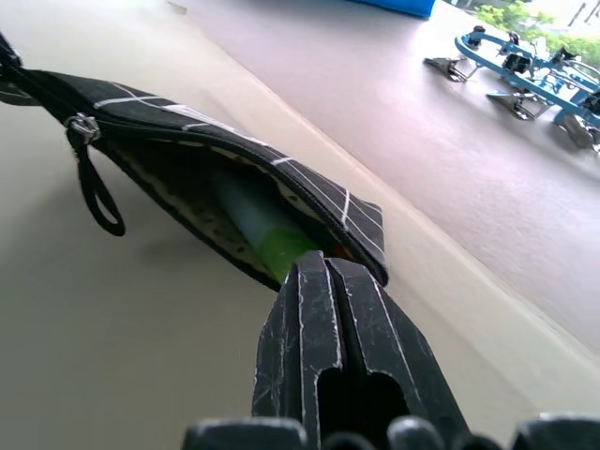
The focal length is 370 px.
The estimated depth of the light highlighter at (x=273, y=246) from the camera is 15.4 centimetres.
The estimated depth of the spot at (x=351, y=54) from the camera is 38.3 centimetres.
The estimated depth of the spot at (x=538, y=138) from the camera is 33.6 centimetres.
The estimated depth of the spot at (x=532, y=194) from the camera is 28.5 centimetres.
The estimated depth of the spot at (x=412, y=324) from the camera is 6.8 centimetres.
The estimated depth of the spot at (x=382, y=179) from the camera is 27.1 centimetres.
